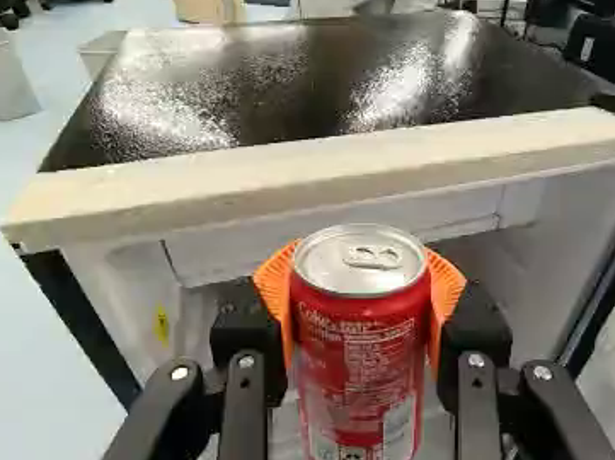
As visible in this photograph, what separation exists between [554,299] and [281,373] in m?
0.39

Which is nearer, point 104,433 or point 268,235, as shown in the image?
point 268,235

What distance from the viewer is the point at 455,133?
0.917 ft

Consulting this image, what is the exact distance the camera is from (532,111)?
303 millimetres

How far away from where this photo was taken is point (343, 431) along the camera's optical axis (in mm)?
175

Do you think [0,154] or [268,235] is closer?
[268,235]

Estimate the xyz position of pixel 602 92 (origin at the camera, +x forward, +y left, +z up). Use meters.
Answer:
(0.297, -0.242, 0.112)

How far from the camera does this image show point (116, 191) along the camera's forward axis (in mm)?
261

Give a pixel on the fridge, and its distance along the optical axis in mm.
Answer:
(334,176), 253 mm

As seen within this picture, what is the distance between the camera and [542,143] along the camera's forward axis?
26.3cm

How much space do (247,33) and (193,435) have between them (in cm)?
49.1

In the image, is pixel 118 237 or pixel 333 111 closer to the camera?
pixel 118 237

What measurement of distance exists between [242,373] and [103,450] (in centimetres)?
99.2

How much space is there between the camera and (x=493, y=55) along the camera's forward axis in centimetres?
40.8

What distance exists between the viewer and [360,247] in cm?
17.1

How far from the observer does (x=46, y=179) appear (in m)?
0.28

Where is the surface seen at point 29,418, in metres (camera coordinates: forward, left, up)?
(1.018, 0.601, -0.408)

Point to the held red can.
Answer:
(362, 365)

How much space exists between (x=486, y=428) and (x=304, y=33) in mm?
497
